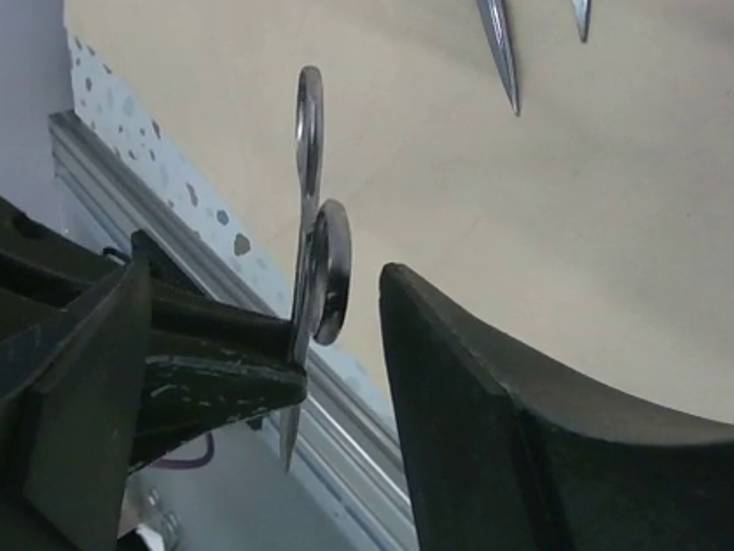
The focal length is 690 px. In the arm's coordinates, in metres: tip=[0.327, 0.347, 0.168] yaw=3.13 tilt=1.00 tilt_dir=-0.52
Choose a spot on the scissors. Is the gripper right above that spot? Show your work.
Scissors: at (332, 254)
Going straight down, the gripper lands at: (630, 132)
Offset right in the image ≈ 0.010 m (as if seen from straight overhead; perspective puts the point's pixel left of the landing spot)
Offset up in the image ≈ 0.007 m (as if seen from straight overhead; perspective puts the point's pixel below the landing spot)
Image right, in the arm's axes = (cos(yaw), sin(yaw)) = (cos(3.13), sin(3.13)) = (-1.000, 0.012)
Image up, in the arm's axes = (-sin(yaw), cos(yaw)) = (-0.012, -1.000)
Move = offset right × image right + offset up × image up = 0.010 × (-1.000, 0.012) + 0.007 × (-0.012, -1.000) = (-0.010, -0.007) m
New position = tip + move = (0.327, 0.347) + (-0.010, -0.007) = (0.317, 0.340) m
Distance to move = √((-0.010)² + (-0.007)²) = 0.012 m
Lined up (within 0.02 m)? 0.012 < 0.02, so yes
